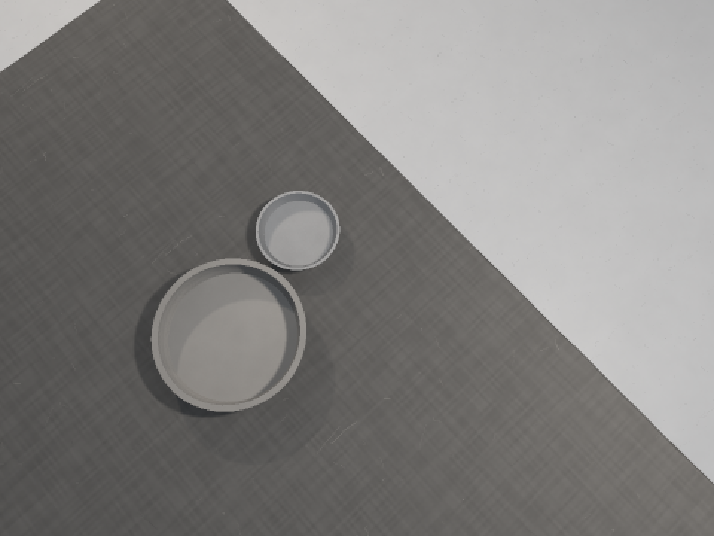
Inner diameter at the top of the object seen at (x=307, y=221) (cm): 6.5
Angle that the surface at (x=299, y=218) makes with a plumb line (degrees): 90
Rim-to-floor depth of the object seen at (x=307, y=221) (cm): 0.8
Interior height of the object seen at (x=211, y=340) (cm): 1.5
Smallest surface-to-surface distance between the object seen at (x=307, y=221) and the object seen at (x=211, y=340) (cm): 0.7
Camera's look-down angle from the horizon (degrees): 75
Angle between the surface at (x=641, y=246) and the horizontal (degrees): 0
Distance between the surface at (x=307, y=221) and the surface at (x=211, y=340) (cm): 12.5
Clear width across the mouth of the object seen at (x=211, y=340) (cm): 11.1
